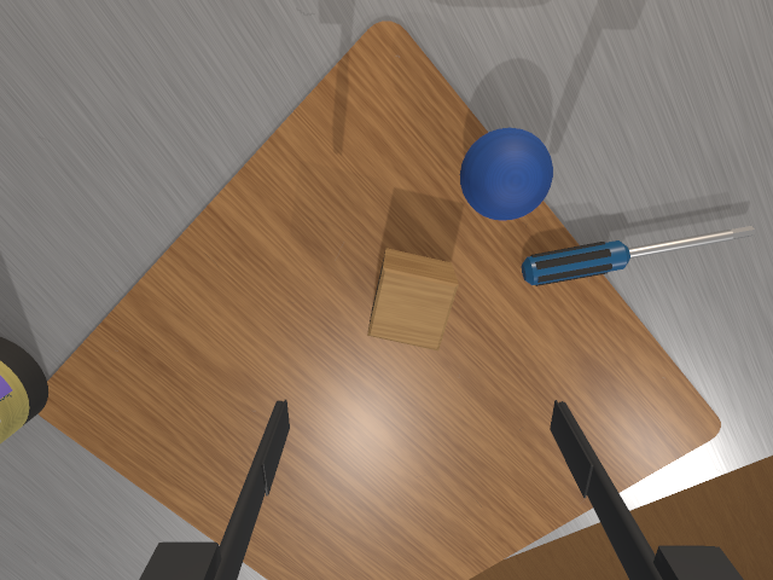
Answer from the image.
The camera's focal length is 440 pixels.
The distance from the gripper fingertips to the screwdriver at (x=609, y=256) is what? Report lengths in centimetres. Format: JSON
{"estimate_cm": 12.7}
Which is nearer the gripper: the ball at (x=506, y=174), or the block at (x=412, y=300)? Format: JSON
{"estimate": "block"}
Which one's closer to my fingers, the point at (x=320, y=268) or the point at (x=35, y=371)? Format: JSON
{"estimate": "point at (x=320, y=268)"}
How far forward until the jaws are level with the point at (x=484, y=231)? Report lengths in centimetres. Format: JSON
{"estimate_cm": 9.4}
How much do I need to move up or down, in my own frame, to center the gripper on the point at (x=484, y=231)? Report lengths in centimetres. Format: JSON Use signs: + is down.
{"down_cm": -4.1}
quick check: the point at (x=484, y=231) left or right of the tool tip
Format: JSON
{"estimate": "right"}
